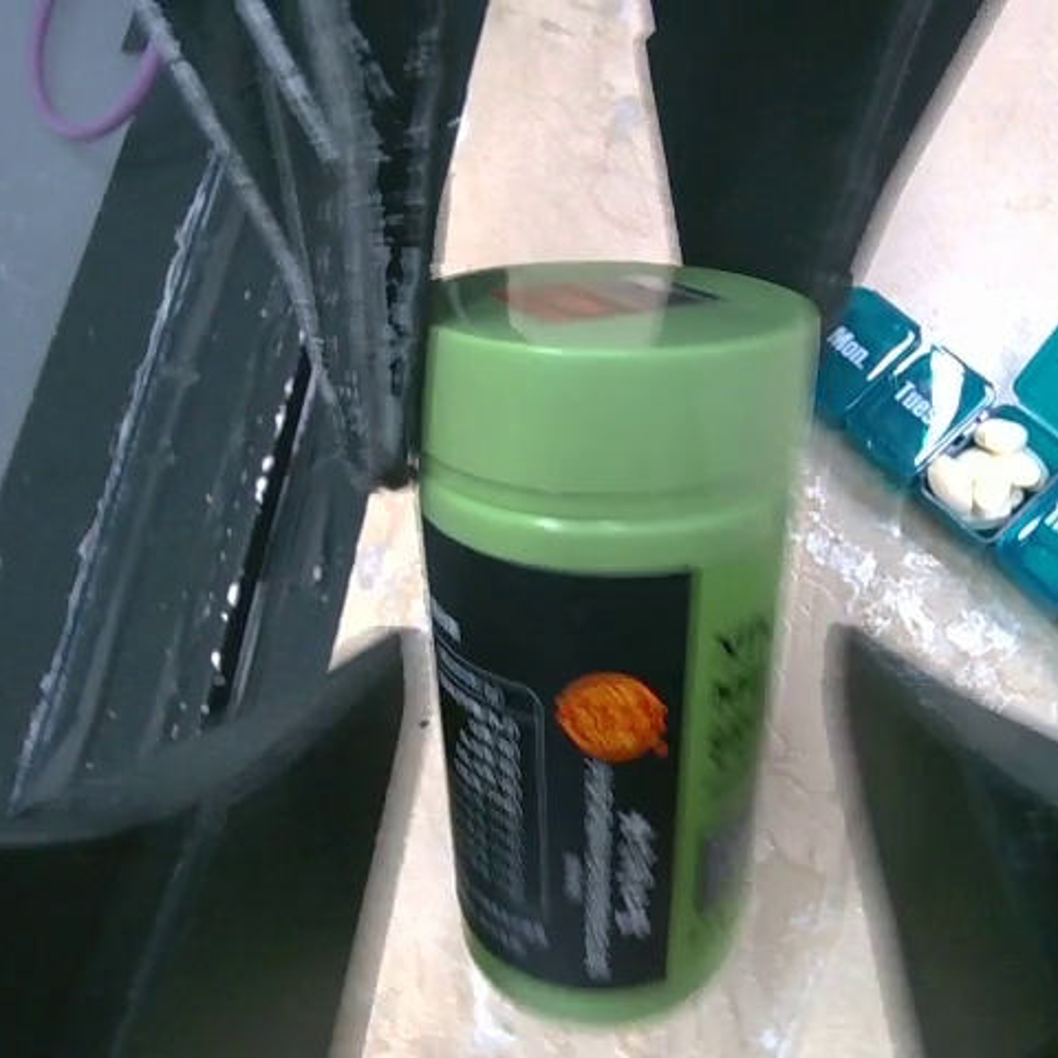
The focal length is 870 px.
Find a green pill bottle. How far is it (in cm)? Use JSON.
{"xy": [618, 408], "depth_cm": 9.0}
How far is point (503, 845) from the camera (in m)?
0.12
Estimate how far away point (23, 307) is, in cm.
35.7
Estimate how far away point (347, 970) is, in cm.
11.0
